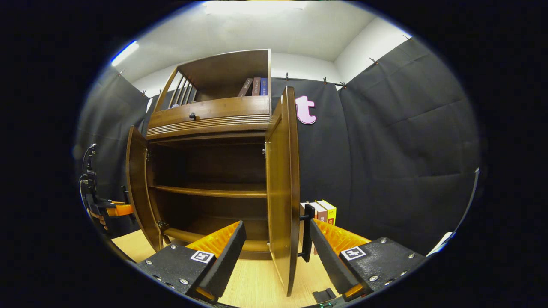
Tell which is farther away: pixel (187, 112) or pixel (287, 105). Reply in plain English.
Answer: Between pixel (187, 112) and pixel (287, 105), the object deeper in the scene is pixel (187, 112).
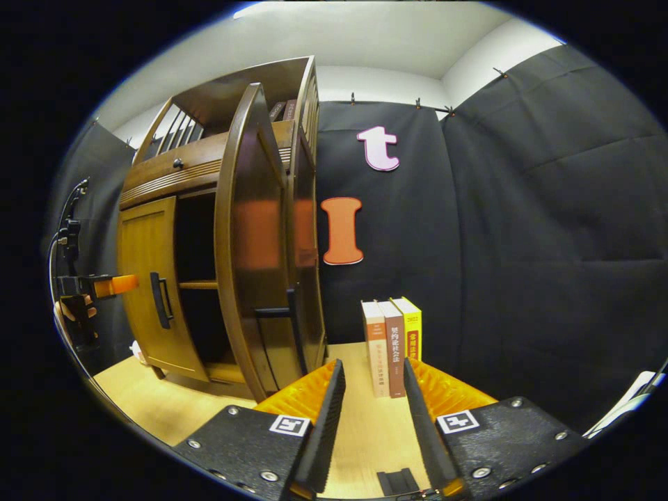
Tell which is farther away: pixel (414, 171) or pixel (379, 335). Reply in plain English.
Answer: Between pixel (414, 171) and pixel (379, 335), the object deeper in the scene is pixel (414, 171).
